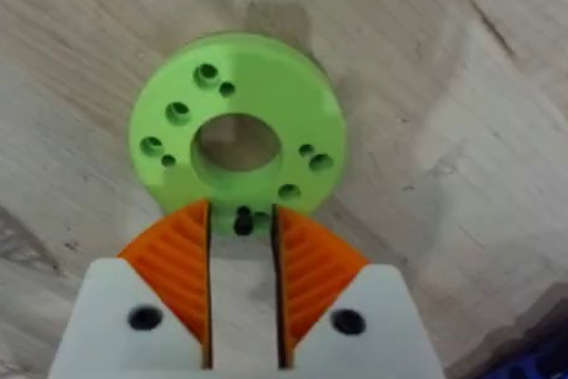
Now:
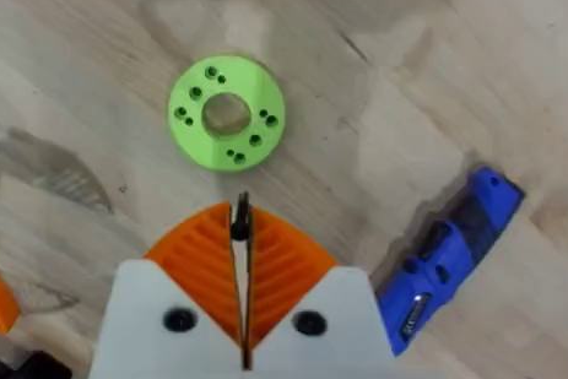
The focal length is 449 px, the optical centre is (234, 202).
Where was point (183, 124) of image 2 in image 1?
[158, 163]
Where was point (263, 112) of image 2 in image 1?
[305, 147]
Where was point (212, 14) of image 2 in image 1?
out of view
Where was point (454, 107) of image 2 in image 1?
out of view
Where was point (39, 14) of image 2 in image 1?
out of view
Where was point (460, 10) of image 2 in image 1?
out of view
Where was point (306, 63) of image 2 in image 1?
[393, 59]
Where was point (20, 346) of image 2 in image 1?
out of view
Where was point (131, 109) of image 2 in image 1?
[71, 131]
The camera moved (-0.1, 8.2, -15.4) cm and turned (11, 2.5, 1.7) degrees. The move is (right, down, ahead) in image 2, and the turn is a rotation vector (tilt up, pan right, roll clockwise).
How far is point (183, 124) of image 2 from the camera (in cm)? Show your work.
Same point in image 1: (158, 163)
Lens distortion: small
Corrected for the turn = (158, 163) rotated by (-11, -2.5, -1.7) degrees = (138, 252)
Disparity in y = 252 - 124 = 128 px
Pixels from centre = 252 - 202 = 50 px
Depth = (focal length × move down - pixels from centre × move ahead) / disparity = (449 × 8.2 - 50 × (-15.4)) / 128 = (3681.8 - (-770)) / 128 = 4451.8 / 128 = 34.8 cm
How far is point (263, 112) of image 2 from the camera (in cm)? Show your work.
Same point in image 1: (305, 147)
Lens distortion: small
Corrected for the turn = (305, 147) rotated by (-11, -2.5, -1.7) degrees = (284, 232)
Disparity in y = 232 - 112 = 120 px
Pixels from centre = 232 - 202 = 30 px
Depth = (focal length × move down - pixels from centre × move ahead) / disparity = (449 × 8.2 - 30 × (-15.4)) / 120 = (3681.8 - (-462)) / 120 = 4143.8 / 120 = 34.5 cm
